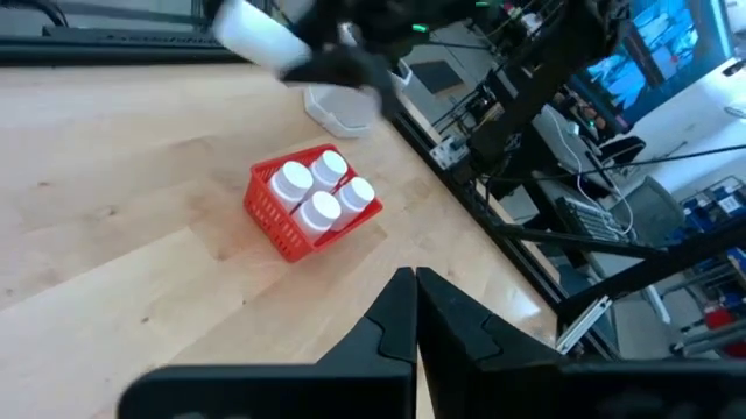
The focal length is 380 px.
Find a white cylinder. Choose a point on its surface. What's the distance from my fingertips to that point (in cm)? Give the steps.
Where the fingertips would meet: pixel (411, 279), depth ~ 11.0 cm
White cylinder: pixel (356, 193), depth ~ 45.2 cm
Forward = object depth - fingertip depth = 45.2 - 11.0 = 34.2 cm
Right of the fingertips ~ -3.4 cm
Down from the fingertips ~ -4.2 cm
Distance = sqrt(forward**2 + right**2 + down**2) = sqrt(34.2**2 + (-3.4)**2 + (-4.2)**2) = 34.6 cm
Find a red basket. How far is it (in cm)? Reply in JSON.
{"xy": [262, 205], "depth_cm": 40.0}
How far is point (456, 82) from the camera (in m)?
4.984
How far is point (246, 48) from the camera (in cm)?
32.7
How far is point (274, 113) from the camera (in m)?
0.560
